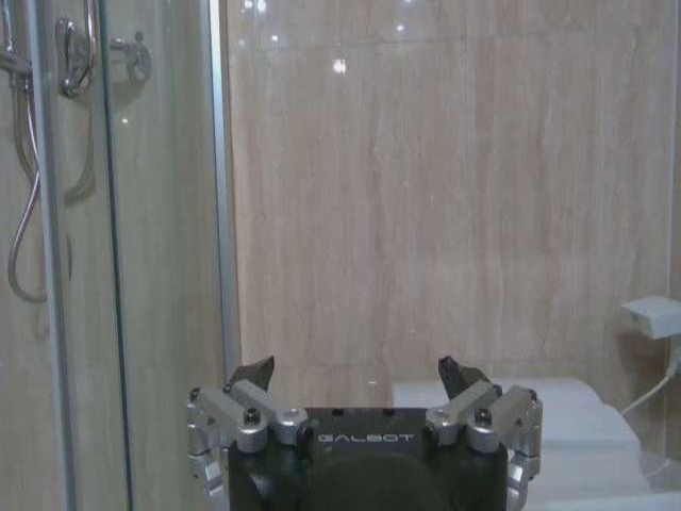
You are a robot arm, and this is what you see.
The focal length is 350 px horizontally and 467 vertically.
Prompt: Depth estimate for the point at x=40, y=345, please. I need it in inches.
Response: Maybe 34.6 inches.

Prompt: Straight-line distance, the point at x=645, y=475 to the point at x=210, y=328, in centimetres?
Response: ~84.5 centimetres

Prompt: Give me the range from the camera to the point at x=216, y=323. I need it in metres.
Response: 0.850 metres.

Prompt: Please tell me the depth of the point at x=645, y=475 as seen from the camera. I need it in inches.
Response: Roughly 19.8 inches from the viewpoint.

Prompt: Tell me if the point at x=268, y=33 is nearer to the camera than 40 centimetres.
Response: no

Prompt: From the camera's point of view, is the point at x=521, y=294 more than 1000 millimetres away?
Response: no

